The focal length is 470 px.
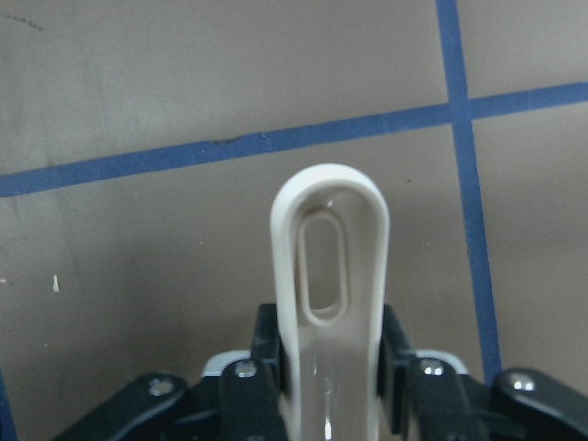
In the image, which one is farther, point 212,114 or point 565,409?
point 212,114

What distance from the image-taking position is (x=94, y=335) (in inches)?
8.59

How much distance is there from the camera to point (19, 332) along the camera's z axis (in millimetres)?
216

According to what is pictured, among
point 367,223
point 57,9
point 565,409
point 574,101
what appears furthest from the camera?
point 574,101

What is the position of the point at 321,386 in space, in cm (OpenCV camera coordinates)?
(0.9, 5.4, 15.4)

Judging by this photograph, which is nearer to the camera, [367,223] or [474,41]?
[367,223]

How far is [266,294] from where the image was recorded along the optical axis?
22.2cm

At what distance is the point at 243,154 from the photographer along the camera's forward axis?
21.5 centimetres

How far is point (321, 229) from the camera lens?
219 mm

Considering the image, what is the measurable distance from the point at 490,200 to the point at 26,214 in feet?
0.708

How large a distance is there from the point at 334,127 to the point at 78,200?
121mm

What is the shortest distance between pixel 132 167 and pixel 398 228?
0.127 m

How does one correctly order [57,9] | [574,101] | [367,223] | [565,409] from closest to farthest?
[565,409], [367,223], [57,9], [574,101]

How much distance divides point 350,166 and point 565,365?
14.9 centimetres

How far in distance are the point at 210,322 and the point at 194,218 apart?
5.0 centimetres

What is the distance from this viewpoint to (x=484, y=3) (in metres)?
0.215

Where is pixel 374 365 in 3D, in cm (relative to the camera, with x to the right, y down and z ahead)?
(2.4, 4.3, 14.0)

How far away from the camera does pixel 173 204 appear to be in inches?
8.45

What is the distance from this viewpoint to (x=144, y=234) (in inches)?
8.47

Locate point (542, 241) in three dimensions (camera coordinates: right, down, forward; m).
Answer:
(0.122, 0.010, 0.229)

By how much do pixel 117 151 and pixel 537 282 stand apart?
0.689ft

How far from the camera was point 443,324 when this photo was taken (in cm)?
23.0

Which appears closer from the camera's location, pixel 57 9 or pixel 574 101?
pixel 57 9
